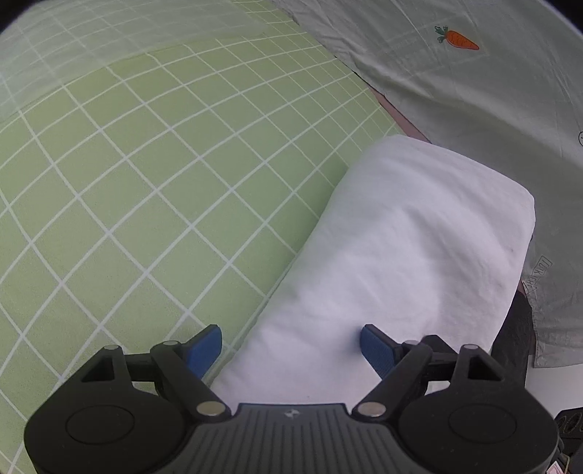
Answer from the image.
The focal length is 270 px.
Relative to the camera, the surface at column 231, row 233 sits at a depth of 21.1 centimeters.
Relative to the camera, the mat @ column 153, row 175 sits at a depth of 18.4 centimeters.
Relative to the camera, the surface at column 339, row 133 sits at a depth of 31.4 centimeters.
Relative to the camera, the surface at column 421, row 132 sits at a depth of 41.4 centimeters.
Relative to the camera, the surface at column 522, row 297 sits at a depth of 51.5 centimeters.
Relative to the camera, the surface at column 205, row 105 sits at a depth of 21.9 centimeters.
